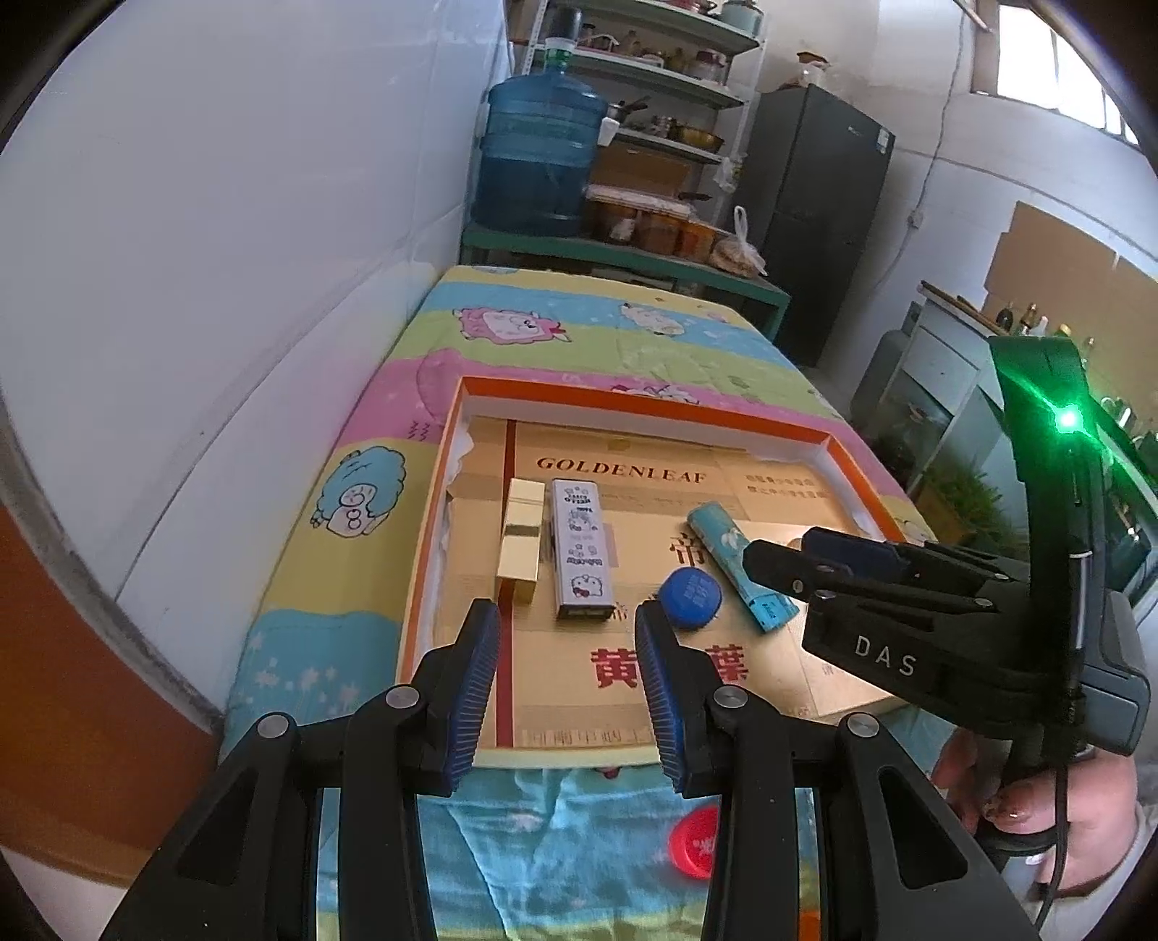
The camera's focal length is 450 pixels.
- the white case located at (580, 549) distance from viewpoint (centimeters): 21
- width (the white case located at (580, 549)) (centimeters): 3
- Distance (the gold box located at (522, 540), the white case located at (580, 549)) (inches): 1
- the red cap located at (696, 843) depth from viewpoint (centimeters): 12
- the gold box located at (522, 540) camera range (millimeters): 202
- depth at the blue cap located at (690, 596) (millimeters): 202
